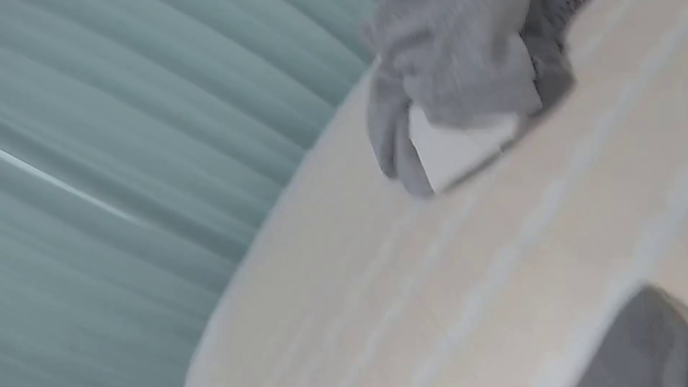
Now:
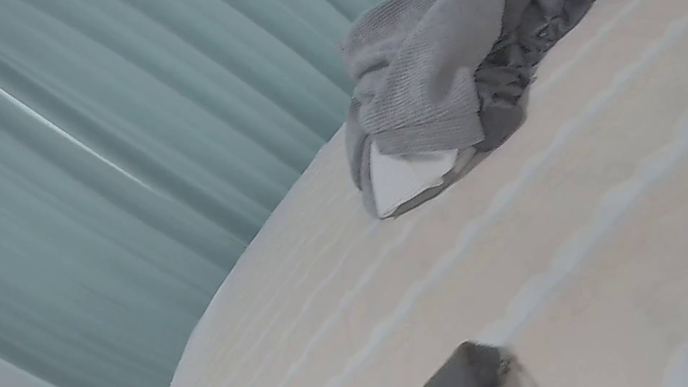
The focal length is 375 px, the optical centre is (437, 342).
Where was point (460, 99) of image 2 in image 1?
[519, 63]
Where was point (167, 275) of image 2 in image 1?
[157, 305]
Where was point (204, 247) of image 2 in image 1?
[191, 272]
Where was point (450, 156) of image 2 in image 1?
[511, 120]
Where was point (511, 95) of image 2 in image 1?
[557, 60]
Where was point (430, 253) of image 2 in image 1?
[512, 215]
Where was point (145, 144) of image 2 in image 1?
[120, 173]
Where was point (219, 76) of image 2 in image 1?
[188, 95]
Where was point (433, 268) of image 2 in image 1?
[523, 228]
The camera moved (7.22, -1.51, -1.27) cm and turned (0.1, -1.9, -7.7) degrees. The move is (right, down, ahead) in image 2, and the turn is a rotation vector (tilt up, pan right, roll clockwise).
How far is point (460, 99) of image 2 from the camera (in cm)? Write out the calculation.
Same point in image 1: (519, 63)
Lens distortion: too large to triangulate
Estimated depth ≈ 23.0 cm
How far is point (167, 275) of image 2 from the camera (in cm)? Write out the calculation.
Same point in image 1: (157, 305)
Lens distortion: too large to triangulate
Estimated depth ≈ 153.3 cm
